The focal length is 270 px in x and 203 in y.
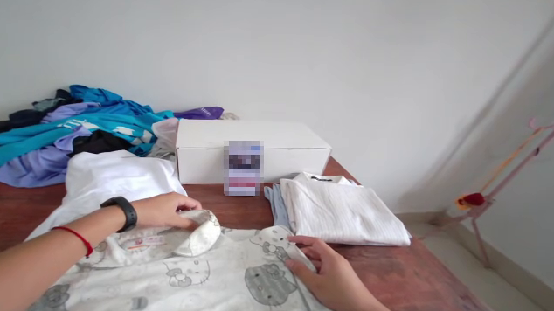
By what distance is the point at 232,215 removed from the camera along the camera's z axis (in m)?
0.506

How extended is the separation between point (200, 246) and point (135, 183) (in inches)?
9.29

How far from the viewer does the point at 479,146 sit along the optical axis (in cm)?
143.1

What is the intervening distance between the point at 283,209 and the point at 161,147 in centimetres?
40.7

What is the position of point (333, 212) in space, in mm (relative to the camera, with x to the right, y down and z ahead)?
(97, 133, 477)

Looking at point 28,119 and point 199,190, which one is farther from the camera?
point 28,119

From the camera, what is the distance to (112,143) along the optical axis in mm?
604

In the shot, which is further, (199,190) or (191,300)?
(199,190)

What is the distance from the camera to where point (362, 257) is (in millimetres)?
458

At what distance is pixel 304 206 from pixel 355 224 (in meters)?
0.090

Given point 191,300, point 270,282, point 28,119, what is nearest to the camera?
point 191,300

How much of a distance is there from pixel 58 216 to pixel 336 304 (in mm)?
455

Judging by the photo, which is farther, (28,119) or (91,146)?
(28,119)

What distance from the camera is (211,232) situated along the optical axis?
402mm

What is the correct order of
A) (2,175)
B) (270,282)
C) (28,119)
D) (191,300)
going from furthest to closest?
(28,119) > (2,175) > (270,282) > (191,300)

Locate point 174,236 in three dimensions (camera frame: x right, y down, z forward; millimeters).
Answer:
(-167, 175, 408)

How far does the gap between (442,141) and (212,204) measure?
1.242 meters

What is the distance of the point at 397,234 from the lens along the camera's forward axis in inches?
17.70

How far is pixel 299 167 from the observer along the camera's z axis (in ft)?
2.068

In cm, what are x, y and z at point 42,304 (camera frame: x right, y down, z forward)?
(-27.8, 23.3, 26.4)

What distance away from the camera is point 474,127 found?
53.53 inches

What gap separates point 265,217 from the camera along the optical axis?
51.6 cm

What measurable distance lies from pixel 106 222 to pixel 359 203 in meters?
0.425
